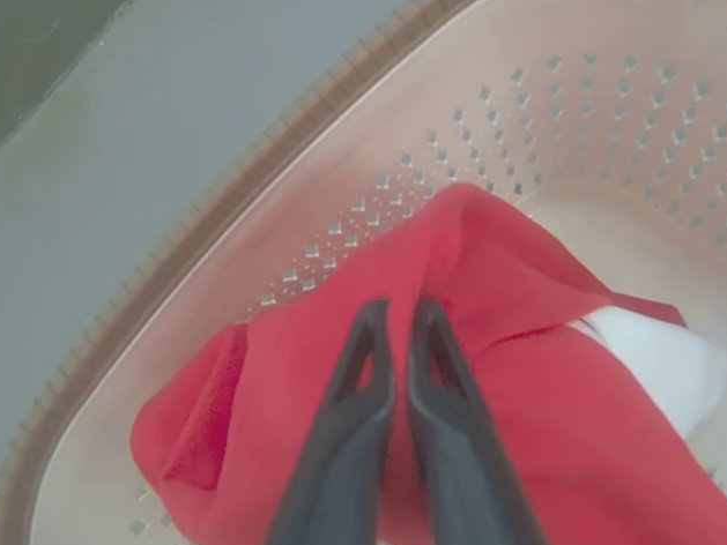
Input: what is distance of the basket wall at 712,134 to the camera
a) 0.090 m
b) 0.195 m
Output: b) 0.195 m
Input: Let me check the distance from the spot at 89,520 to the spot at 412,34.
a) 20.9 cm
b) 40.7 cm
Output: a) 20.9 cm
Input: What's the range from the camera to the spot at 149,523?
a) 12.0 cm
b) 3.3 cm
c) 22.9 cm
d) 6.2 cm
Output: c) 22.9 cm
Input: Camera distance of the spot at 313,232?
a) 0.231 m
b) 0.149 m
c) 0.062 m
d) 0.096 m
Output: a) 0.231 m
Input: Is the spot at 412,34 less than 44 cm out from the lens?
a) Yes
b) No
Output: a) Yes
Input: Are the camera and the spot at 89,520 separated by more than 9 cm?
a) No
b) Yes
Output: b) Yes
